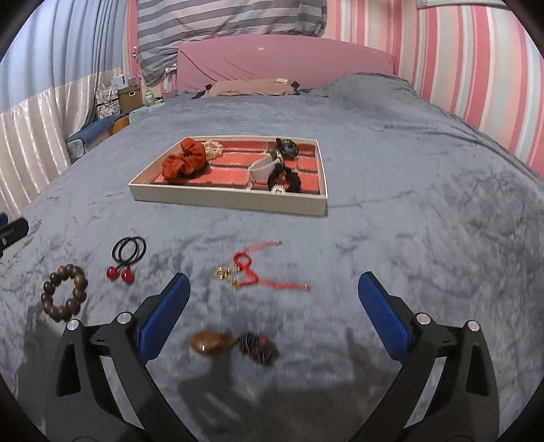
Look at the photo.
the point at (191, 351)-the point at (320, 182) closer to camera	the point at (191, 351)
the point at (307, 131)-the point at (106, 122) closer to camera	the point at (307, 131)
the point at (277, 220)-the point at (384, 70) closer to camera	the point at (277, 220)
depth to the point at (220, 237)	254mm
